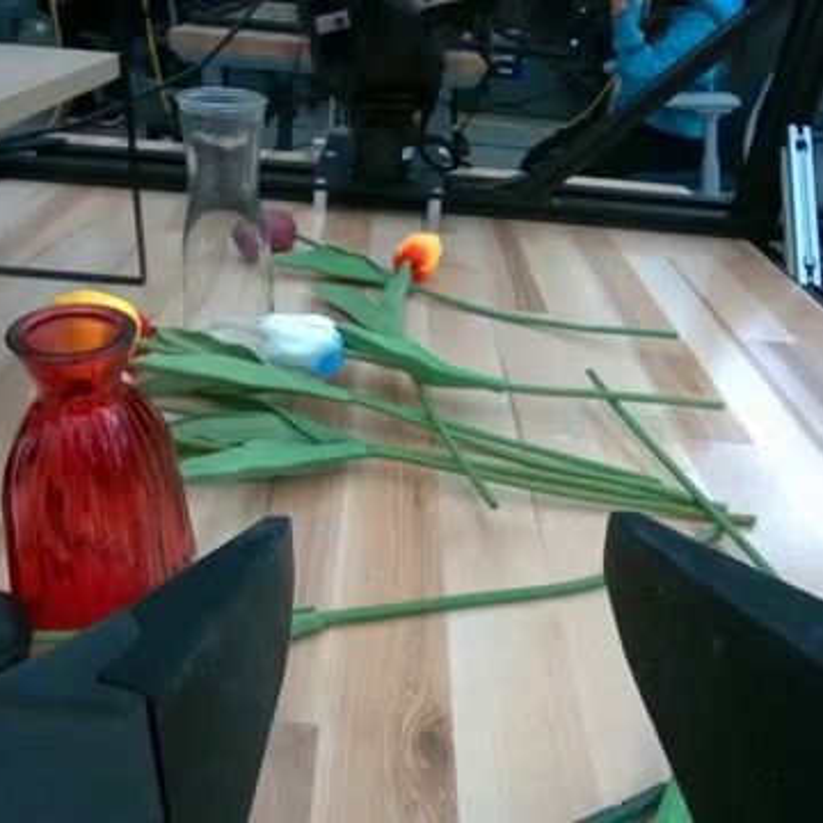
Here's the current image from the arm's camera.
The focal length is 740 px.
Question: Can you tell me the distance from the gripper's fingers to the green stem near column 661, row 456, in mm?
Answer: 302

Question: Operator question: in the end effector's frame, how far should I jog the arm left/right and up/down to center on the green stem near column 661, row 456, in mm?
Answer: right: 130, down: 93

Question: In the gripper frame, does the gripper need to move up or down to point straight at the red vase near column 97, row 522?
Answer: down

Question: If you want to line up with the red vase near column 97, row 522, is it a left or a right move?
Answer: left

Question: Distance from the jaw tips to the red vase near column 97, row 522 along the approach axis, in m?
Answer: 0.111

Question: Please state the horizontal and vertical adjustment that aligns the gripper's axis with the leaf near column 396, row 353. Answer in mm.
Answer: left: 7, down: 46

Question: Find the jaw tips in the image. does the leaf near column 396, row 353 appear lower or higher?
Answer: higher

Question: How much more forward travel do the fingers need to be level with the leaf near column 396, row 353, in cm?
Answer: 28.4

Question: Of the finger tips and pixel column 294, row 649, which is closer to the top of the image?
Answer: the finger tips

